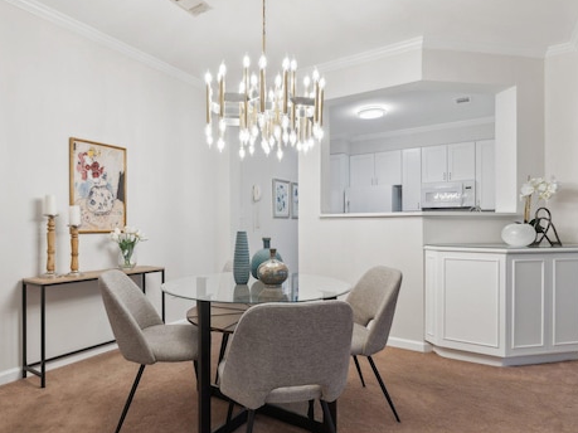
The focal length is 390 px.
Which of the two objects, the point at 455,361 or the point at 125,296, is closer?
the point at 125,296

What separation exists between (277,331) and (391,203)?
5047 mm

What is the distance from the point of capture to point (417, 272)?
339 cm

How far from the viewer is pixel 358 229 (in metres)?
3.65

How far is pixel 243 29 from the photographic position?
308 cm

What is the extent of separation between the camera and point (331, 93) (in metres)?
3.78

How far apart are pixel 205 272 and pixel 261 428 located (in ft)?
7.82

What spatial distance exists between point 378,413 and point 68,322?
2.26 meters

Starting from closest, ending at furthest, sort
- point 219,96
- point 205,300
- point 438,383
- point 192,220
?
point 205,300 < point 219,96 < point 438,383 < point 192,220

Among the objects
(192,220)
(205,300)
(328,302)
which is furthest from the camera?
(192,220)

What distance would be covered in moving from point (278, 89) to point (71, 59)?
1812 mm

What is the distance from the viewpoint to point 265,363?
1335 millimetres

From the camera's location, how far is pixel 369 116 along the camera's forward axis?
515 cm

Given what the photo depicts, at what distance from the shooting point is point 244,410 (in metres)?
2.02

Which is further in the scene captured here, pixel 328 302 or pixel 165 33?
pixel 165 33

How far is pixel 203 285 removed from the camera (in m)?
2.10

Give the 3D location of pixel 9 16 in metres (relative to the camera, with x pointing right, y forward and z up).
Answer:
(-1.84, 2.49, 1.31)

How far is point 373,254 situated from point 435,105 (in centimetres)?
250

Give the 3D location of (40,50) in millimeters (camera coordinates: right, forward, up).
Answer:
(-1741, 2665, 1160)

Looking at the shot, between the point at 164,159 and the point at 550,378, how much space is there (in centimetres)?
349

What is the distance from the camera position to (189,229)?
394cm

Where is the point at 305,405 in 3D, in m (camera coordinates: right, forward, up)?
(0.08, 2.09, -1.02)

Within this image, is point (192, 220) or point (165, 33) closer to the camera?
point (165, 33)
